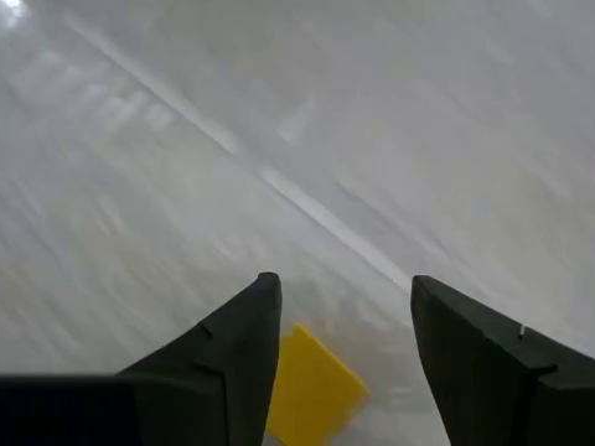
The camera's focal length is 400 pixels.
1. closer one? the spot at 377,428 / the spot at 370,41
spot at 377,428
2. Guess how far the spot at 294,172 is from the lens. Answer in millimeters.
180
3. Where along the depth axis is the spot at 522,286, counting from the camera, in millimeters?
170
